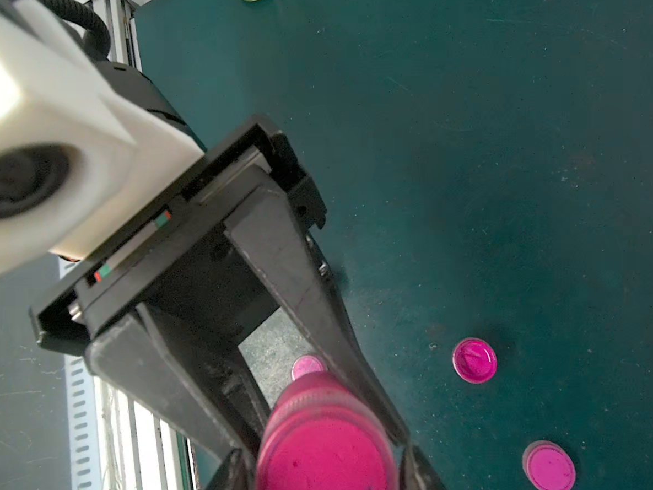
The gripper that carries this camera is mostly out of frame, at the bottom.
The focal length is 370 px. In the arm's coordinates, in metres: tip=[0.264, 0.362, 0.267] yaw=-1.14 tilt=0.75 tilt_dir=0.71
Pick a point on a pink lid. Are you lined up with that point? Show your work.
Pink lid: pixel (545, 462)
Where the gripper would land if it went straight down: (317, 469)
Error right in the image ≈ 0.117 m
Error up in the image ≈ -0.043 m
Image right, in the arm's axes = (cos(yaw), sin(yaw)) = (cos(-1.14), sin(-1.14)) = (0.418, -0.909)
Image up, in the arm's axes = (-sin(yaw), cos(yaw)) = (0.909, 0.418)
Move = error right × image right + error up × image up = 0.117 × (0.418, -0.909) + (-0.043) × (0.909, 0.418) = (0.010, -0.124) m
New position = tip + move = (0.264, 0.362) + (0.010, -0.124) = (0.274, 0.238) m
Distance to move = √(0.010² + (-0.124)²) = 0.124 m
Lined up (within 0.02 m)? 0.124 ≥ 0.02, so no
